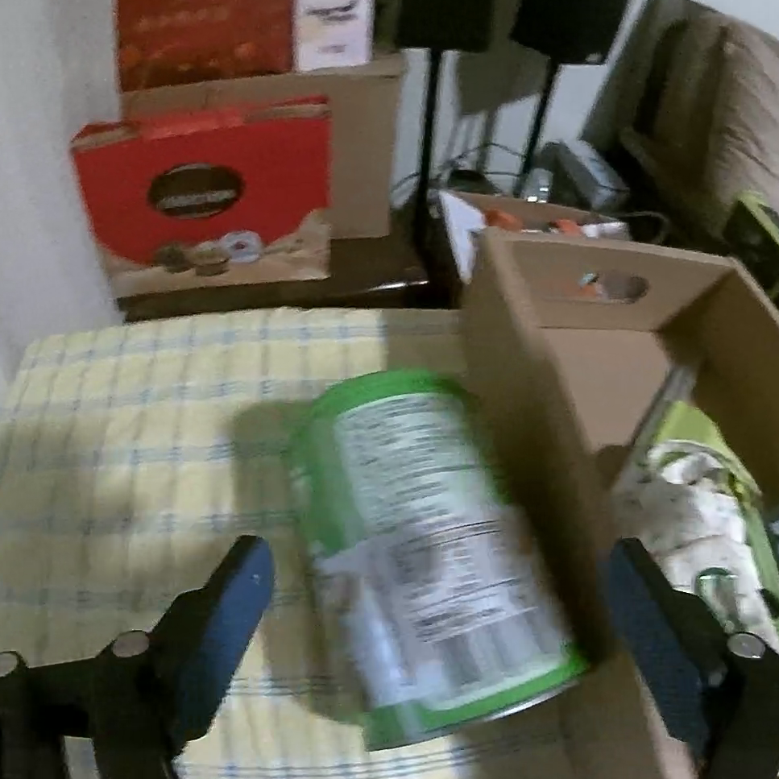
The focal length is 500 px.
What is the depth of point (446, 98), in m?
0.898
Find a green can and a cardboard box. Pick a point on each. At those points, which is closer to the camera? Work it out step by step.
Green can: at (443, 616), depth ≈ 15.9 cm
Cardboard box: at (560, 391), depth ≈ 23.2 cm
Depths: 15.9 < 23.2
Closer: green can
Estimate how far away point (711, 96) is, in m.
0.709
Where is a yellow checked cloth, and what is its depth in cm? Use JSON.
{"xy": [139, 445], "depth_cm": 28.1}
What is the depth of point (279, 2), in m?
0.418
